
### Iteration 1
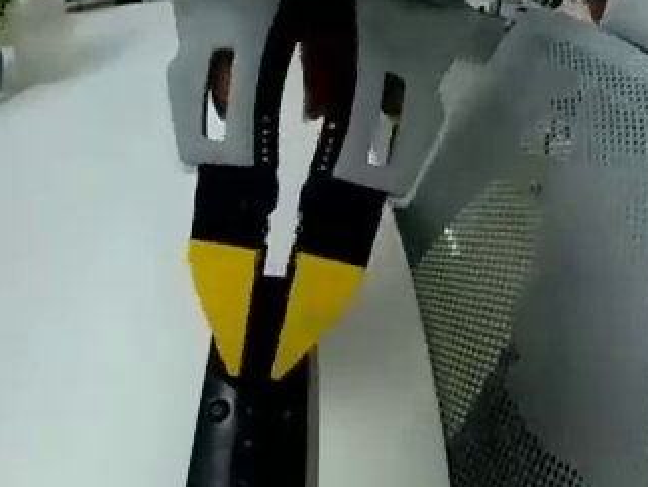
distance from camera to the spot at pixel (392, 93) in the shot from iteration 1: 12.6 cm
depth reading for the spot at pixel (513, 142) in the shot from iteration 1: 21.3 cm

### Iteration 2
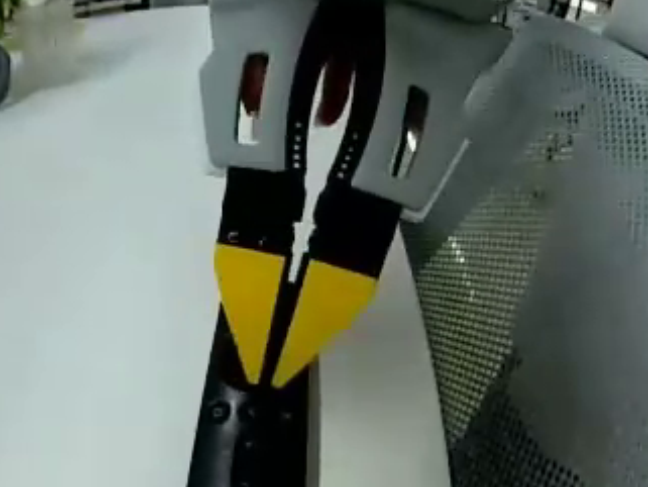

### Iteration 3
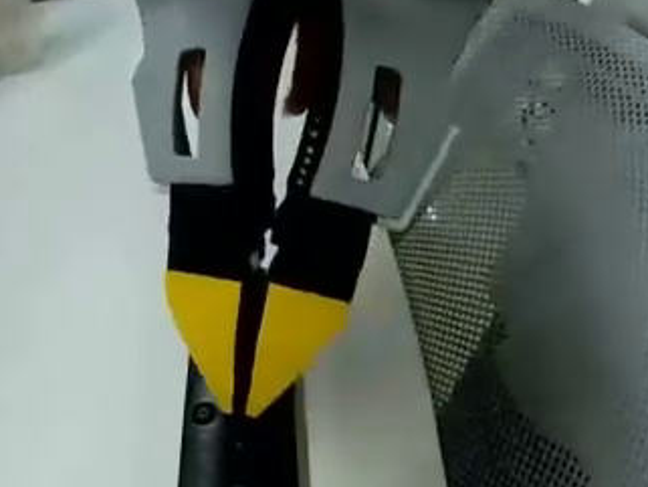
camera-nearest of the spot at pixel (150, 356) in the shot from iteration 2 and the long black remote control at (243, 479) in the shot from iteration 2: the long black remote control at (243, 479) in the shot from iteration 2
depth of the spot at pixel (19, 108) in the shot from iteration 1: 39.2 cm
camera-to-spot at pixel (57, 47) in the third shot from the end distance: 46.7 cm
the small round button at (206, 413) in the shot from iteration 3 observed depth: 14.0 cm
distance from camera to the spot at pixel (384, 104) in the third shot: 10.2 cm
